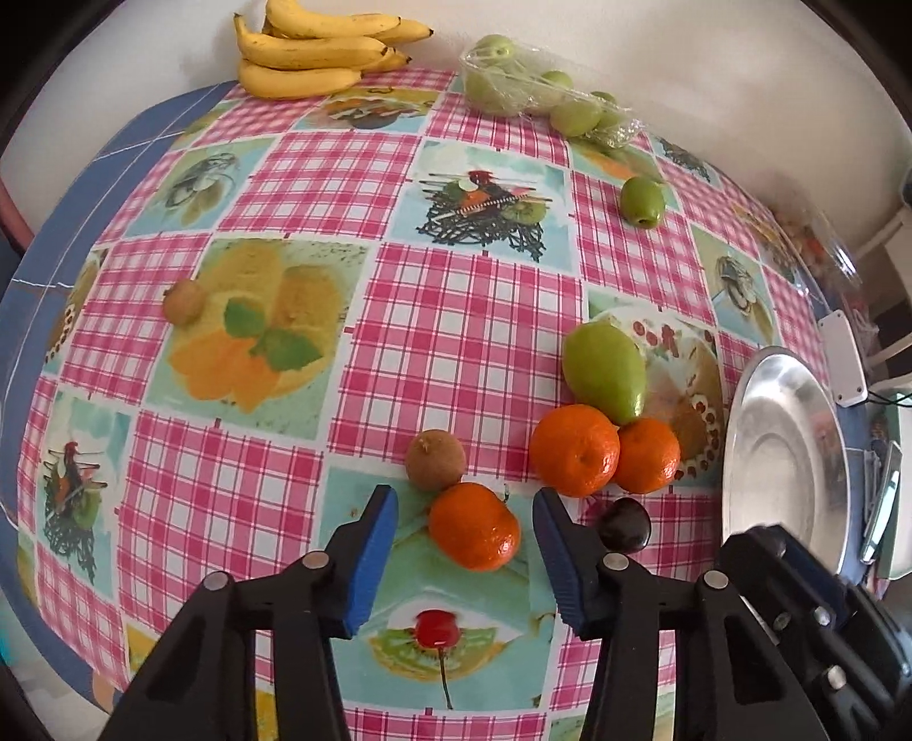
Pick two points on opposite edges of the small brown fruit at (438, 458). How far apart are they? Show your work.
Physical size: about 2.5 cm
Edges: (405, 469), (464, 451)
Size in the image = sqrt((464 - 405)^2 + (469 - 451)^2) = 62 px
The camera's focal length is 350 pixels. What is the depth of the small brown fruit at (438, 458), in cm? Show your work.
Depth = focal length * physical size / size in the image = 350 * 2.5 / 62 = 14.1 cm
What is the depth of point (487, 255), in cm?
19.4
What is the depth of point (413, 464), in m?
0.138
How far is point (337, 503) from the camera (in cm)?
14.3
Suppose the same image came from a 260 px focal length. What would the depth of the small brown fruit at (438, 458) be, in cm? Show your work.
Depth = focal length * physical size / size in the image = 260 * 2.5 / 62 = 10.5 cm
